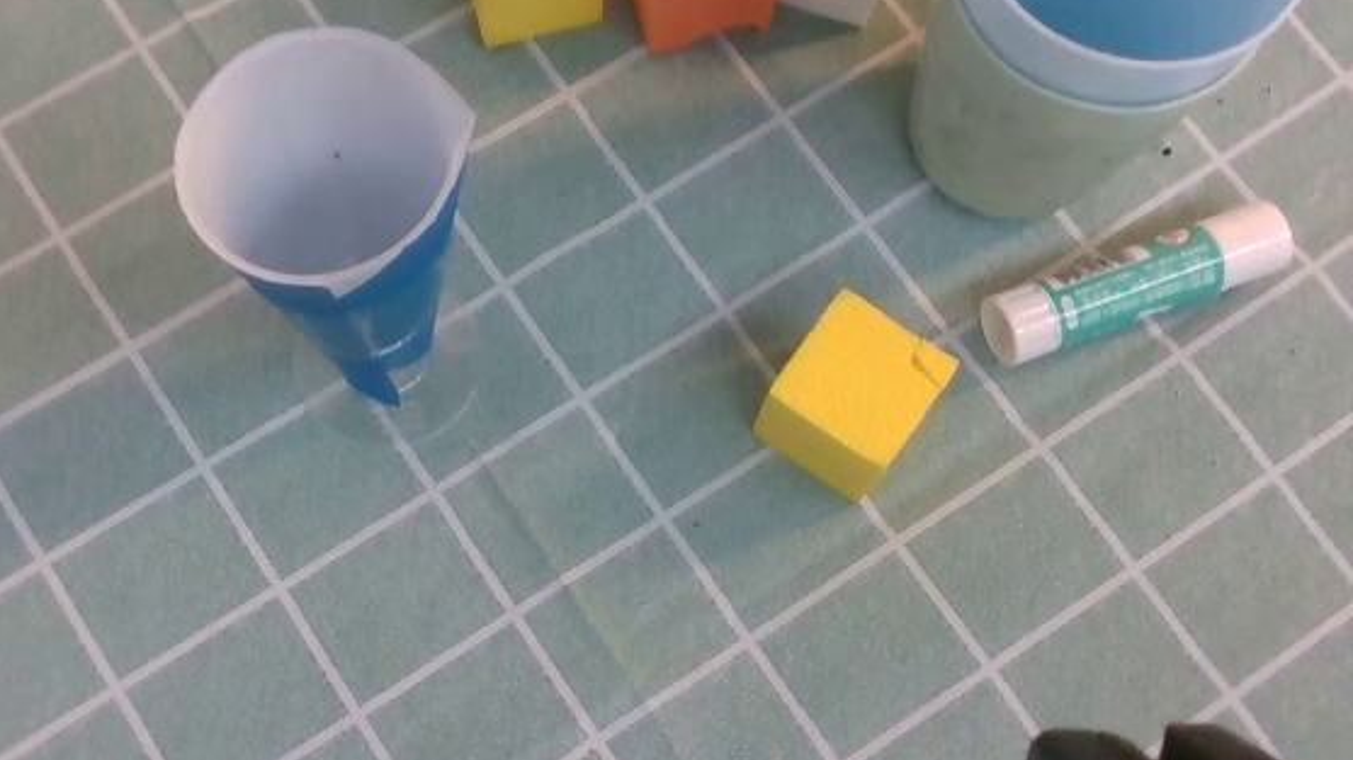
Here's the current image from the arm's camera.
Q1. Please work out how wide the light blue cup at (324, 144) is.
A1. 59 millimeters

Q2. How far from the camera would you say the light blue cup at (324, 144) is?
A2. 322 millimeters

